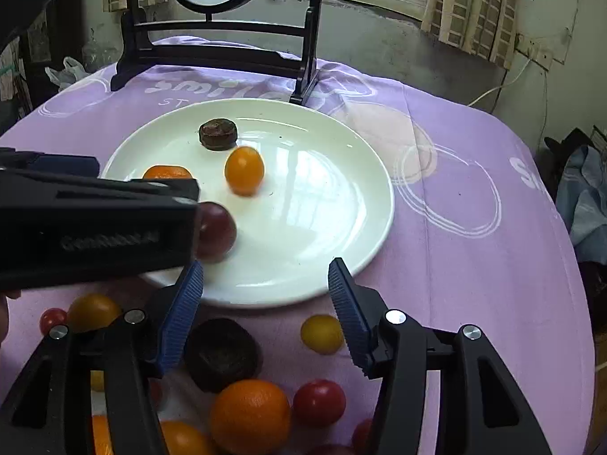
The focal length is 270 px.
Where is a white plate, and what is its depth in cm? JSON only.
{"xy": [323, 203], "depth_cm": 23.8}
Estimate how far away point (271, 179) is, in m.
0.26
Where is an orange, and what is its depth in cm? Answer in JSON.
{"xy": [251, 412], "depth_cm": 9.6}
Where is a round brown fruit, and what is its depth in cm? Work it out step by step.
Position in the image: (219, 231)
Opposite edges: (215, 261), (218, 204)
Size in the image = √((218 − 215)² + (261 − 204)²) = 57 px
Real size ≈ 3.9 cm
Distance from the camera = focal length × real size ÷ size in the image = 270 × 3.9 ÷ 57 = 18.5 cm
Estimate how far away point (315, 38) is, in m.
0.34
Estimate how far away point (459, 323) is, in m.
0.16
